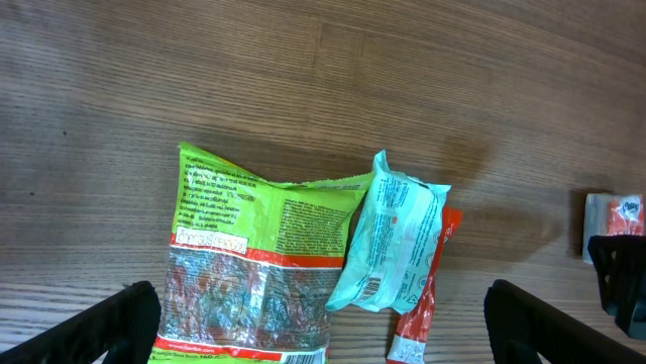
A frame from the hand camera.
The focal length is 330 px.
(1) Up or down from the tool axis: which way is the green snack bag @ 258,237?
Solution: down
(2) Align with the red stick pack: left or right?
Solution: right
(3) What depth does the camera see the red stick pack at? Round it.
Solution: 28 centimeters
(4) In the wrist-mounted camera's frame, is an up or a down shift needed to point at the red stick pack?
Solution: down
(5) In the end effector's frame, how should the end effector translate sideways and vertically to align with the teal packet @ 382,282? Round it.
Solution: 4 centimeters to the right; 10 centimeters down
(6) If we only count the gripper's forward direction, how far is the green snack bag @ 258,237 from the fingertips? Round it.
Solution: 12 centimeters
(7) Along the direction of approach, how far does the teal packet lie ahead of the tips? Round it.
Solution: 12 centimeters
